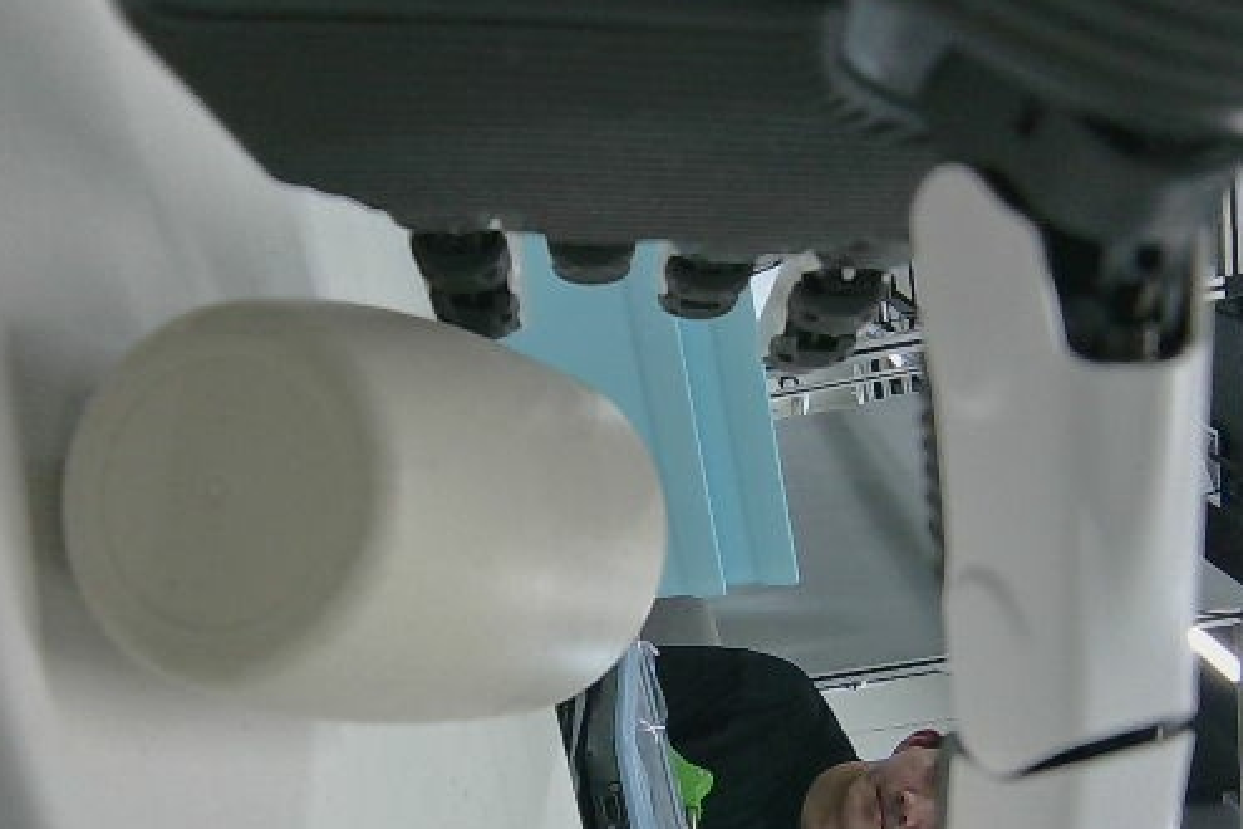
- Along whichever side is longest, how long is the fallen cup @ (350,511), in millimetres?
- 95 millimetres
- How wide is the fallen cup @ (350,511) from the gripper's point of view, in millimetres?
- 56 millimetres
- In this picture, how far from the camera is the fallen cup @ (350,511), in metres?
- 0.137 metres
